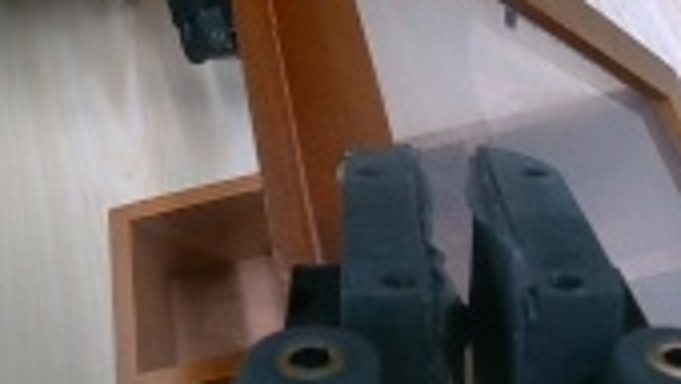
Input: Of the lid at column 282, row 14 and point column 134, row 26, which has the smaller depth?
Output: the lid at column 282, row 14
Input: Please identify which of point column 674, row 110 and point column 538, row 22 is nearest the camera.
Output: point column 538, row 22
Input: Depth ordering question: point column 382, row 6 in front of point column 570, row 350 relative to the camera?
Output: no
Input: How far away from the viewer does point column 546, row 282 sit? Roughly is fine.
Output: 79 mm
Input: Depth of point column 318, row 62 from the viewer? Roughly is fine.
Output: 164 mm
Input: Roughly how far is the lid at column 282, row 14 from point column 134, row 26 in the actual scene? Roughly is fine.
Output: 277 mm
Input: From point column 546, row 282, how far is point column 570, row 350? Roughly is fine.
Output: 6 mm
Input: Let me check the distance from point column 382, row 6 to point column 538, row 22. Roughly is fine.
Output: 89 mm
